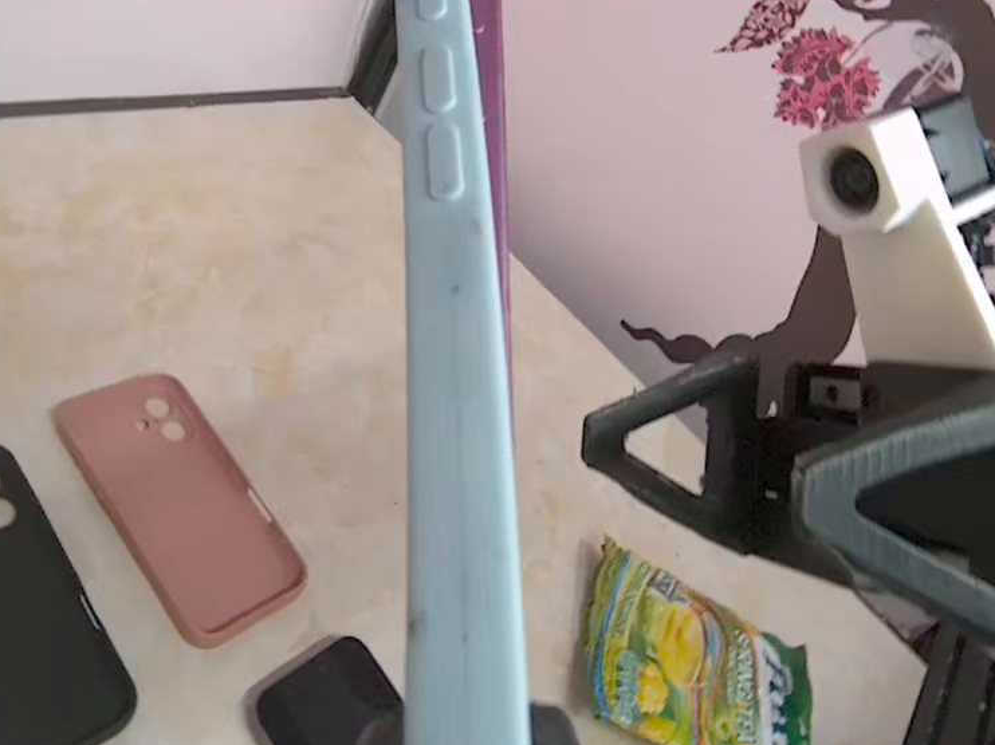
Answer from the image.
Q1. Compute the real length of the slim pink phone. Round it.
A1. It measures roughly 15 centimetres.

Q2. How far should the jaws open to grab the slim pink phone? Round it.
A2. About 7 centimetres.

Q3. Distance of the green snack packet seen at (700, 681) relative to the slim pink phone seen at (209, 547)? Round it.
A3. It's about 29 centimetres.

Q4. What distance separates the slim pink phone from the camera? Round it.
A4. Approximately 47 centimetres.

